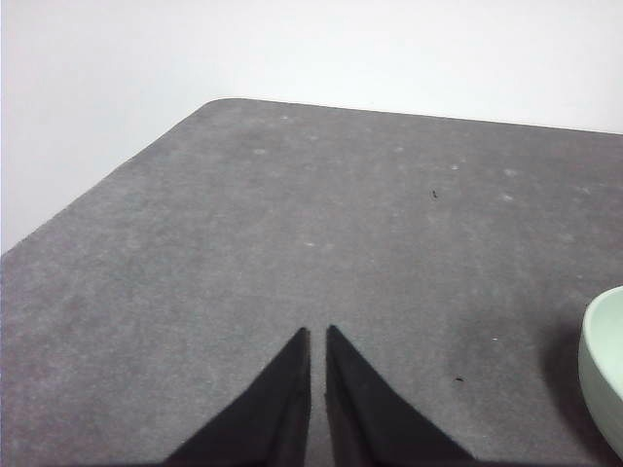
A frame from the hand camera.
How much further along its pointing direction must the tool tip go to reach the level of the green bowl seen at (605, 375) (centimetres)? roughly 6.0 cm
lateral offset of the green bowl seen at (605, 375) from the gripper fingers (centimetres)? 12.9 cm right
